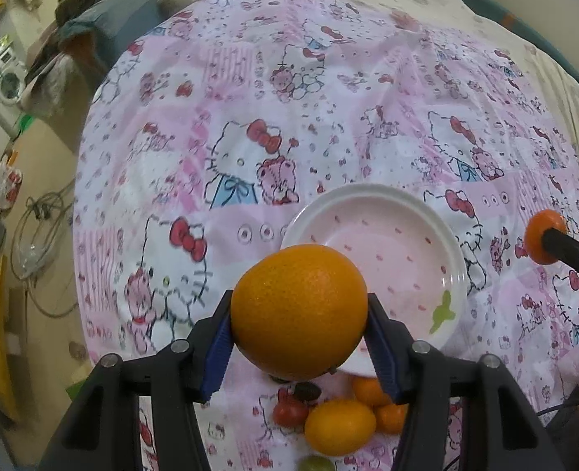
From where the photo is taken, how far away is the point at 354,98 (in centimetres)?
33.0

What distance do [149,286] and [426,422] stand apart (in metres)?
0.24

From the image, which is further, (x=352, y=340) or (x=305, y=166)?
(x=305, y=166)

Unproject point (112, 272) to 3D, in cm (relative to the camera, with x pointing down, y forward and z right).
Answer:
(4.2, 23.6, -20.1)

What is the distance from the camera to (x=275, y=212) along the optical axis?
10.42 inches

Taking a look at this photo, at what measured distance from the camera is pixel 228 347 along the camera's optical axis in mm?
94

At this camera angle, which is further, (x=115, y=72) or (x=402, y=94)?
(x=402, y=94)

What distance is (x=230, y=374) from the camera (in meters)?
0.21

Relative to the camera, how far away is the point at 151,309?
214 millimetres

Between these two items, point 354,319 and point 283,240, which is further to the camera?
point 283,240

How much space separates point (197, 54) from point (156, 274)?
1.175 feet

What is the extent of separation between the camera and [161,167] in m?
0.26

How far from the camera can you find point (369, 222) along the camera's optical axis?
0.28 meters

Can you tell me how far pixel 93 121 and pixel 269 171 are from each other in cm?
26.4

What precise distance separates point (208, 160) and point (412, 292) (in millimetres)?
274

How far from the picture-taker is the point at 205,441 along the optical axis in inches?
6.61

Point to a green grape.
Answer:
(317, 467)

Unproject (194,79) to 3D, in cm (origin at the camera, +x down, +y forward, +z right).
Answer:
(-23.8, 31.8, -14.8)

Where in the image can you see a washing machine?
(8, 83)

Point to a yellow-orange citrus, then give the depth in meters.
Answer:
(339,426), 0.156 meters

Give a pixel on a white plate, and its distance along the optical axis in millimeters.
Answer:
[385,256], 261 millimeters

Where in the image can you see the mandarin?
[536,238]
